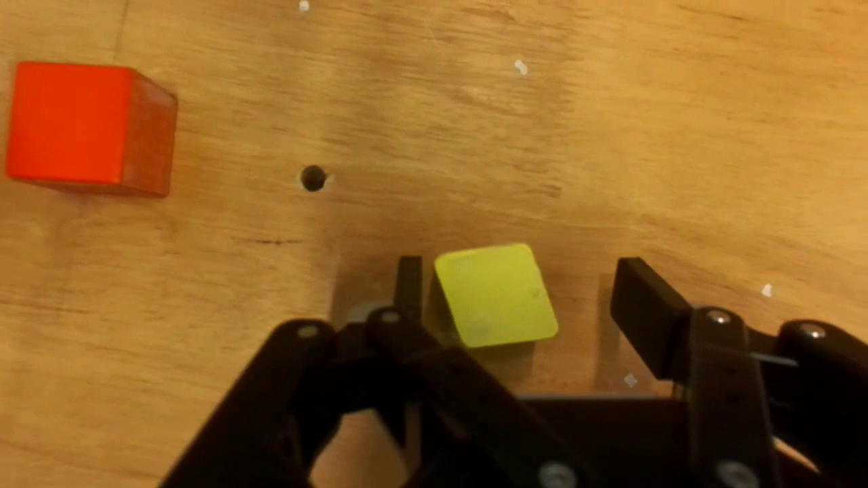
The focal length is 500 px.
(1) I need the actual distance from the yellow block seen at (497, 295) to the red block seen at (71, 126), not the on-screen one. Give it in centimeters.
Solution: Somewhere around 16.0 cm.
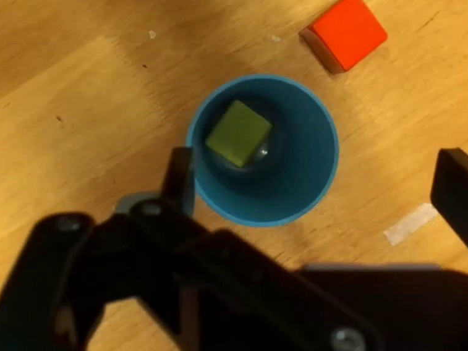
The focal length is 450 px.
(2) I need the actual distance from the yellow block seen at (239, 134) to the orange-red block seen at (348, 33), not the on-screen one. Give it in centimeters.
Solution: Somewhere around 10.0 cm.
